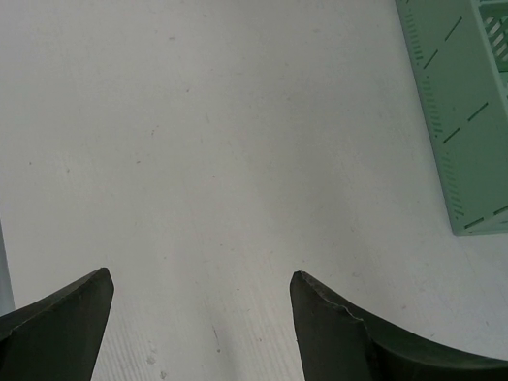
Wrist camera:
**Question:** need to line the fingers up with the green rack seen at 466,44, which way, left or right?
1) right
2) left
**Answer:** 1)

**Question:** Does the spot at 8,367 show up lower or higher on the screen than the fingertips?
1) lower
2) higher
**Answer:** 1)

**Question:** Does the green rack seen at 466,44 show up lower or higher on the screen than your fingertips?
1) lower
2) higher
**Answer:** 2)

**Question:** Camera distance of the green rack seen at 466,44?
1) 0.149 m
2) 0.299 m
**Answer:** 2)

